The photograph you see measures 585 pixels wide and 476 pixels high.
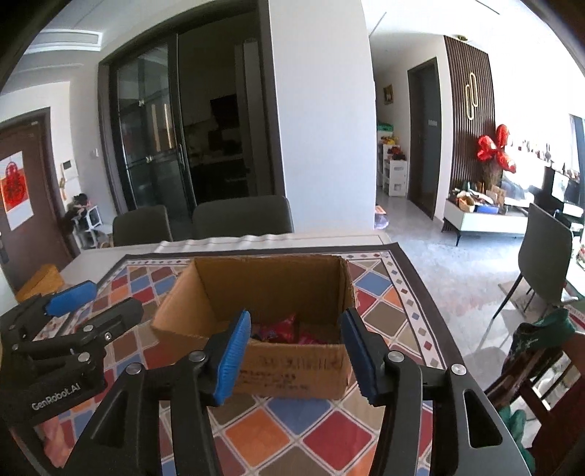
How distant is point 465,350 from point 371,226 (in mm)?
1059

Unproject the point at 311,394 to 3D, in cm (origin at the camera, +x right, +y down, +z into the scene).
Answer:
(2.1, 18.6, 25.4)

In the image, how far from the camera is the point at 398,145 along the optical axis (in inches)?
125.68

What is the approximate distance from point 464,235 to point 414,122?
183.0cm

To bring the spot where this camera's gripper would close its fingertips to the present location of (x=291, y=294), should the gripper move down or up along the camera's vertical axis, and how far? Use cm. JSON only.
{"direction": "down", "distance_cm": 2.9}

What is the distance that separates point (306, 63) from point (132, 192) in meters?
1.718

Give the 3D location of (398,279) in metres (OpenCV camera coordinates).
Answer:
(0.237, 0.063, 0.482)

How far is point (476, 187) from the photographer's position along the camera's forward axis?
1.802 metres

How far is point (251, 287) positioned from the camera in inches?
13.60

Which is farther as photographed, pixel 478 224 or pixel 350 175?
pixel 478 224

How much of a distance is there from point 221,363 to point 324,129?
1388 millimetres

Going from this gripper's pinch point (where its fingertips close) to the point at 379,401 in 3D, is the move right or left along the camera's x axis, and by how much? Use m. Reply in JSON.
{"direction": "right", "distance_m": 0.026}

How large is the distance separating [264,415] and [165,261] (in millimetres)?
578

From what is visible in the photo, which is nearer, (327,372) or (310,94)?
(327,372)

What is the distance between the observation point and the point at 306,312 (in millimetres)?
363

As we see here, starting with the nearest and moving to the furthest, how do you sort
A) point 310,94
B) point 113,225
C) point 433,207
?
point 113,225, point 310,94, point 433,207

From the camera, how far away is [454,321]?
1.168m

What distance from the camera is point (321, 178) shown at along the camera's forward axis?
136.2 cm

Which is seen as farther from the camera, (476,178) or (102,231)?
(476,178)

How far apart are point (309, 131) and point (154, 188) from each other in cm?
133.2

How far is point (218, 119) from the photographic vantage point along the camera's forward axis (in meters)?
2.911

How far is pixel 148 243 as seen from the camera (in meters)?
0.856

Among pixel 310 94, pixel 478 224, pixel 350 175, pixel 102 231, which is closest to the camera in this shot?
pixel 310 94

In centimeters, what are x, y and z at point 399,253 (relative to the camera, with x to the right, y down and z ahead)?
(28.5, 0.4, 57.4)

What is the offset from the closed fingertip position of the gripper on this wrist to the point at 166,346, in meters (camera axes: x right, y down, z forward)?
(-0.160, 0.079, 0.098)

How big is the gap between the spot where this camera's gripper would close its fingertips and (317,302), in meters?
0.226

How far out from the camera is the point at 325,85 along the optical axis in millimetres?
1061
